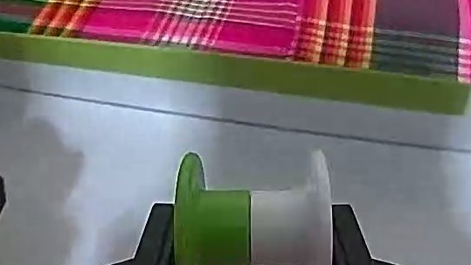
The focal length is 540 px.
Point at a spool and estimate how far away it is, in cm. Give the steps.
Location: (218, 226)
Opposite edges: (173, 227), (331, 227)
Size in pixels = 331 - 173 = 158 px
True size ≈ 3.0 cm
Distance from the camera = focal length × true size / size in pixels = 540 × 3.0 / 158 = 10.3 cm
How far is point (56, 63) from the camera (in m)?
0.19
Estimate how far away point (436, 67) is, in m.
0.20
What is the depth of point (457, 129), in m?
0.17
